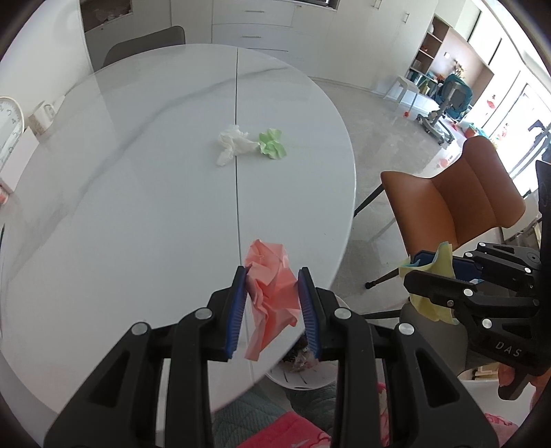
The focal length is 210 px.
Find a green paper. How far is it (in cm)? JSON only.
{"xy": [272, 148], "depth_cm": 34.1}
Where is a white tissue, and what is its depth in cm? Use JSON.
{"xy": [232, 143], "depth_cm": 31.9}
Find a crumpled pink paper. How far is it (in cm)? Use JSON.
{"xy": [272, 276], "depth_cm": 11.4}
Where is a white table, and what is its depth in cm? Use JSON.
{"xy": [138, 224], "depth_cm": 26.5}
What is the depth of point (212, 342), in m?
0.066
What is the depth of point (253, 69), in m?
0.518
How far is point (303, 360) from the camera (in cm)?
52.3
